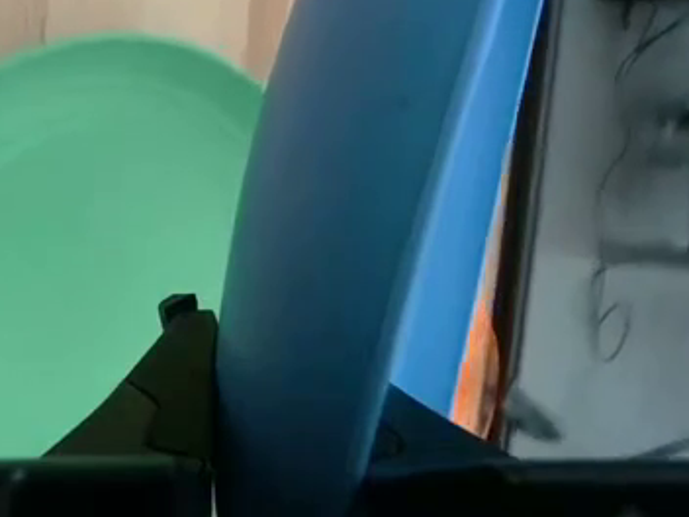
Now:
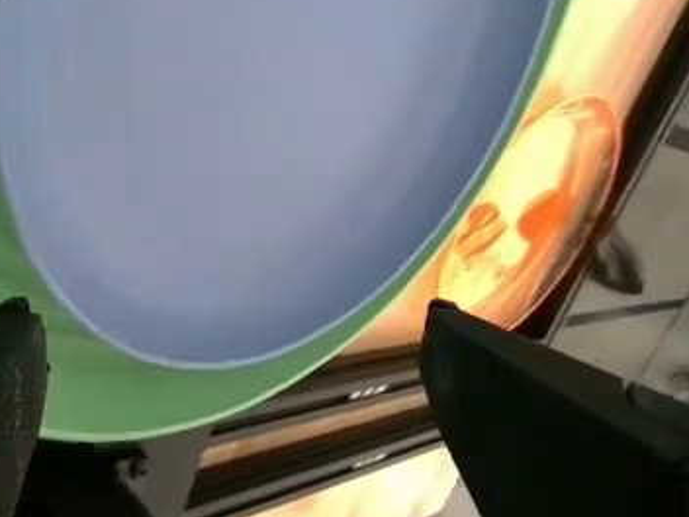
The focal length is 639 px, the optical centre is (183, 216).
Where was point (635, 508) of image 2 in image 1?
on the gripper
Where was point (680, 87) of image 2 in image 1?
[522, 269]
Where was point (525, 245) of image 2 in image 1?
hidden
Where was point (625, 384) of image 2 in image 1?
on the gripper
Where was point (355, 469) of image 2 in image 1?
out of view
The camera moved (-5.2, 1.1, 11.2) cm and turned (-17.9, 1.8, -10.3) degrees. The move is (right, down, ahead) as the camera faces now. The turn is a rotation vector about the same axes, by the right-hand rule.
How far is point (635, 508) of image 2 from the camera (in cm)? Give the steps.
Match in image 1: it moves with the camera, so can't triangulate
Depth: about 6.5 cm
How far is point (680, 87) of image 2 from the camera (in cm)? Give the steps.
Match in image 1: (522, 269)
Lens distortion: too large to triangulate
Depth: about 38.4 cm
